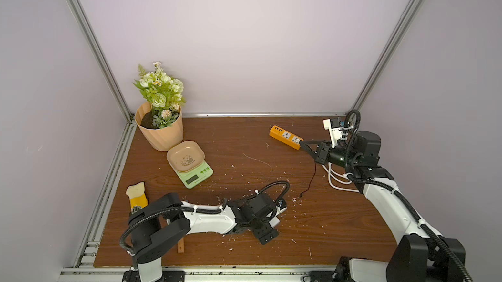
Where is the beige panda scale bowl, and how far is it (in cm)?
(185, 155), 102.9 cm
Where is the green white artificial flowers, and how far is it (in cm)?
(164, 93), 94.0 cm
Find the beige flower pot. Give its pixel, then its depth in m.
(170, 138), 0.992 m
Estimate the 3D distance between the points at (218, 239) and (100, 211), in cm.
49.4
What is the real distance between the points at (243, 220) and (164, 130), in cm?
49.7
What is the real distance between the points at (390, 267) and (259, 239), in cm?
39.1
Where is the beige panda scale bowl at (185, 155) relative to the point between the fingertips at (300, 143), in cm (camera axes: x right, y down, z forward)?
-43.1, 6.1, 23.6
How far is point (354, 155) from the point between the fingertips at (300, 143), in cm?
18.6
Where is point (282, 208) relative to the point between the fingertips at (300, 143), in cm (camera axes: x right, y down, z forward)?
-6.5, 21.5, -2.0
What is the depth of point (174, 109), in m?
1.029
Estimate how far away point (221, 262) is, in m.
0.795
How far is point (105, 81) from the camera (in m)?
1.064
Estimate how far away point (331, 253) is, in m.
0.813
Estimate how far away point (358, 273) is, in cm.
61.2
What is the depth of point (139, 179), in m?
1.011
